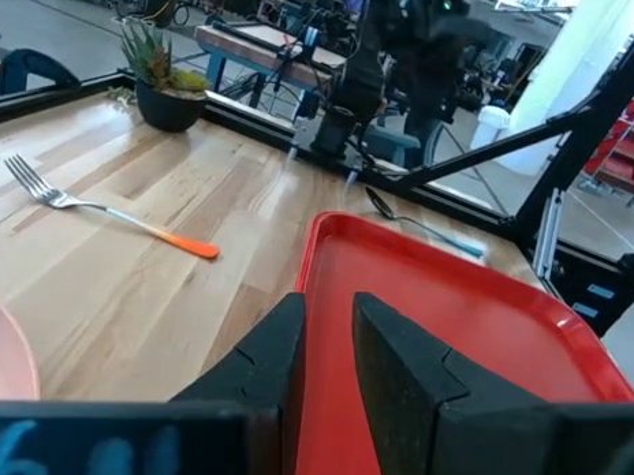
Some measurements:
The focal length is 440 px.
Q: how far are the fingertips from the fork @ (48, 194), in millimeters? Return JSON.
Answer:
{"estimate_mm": 388}
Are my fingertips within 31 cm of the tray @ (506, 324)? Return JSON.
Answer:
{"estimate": false}
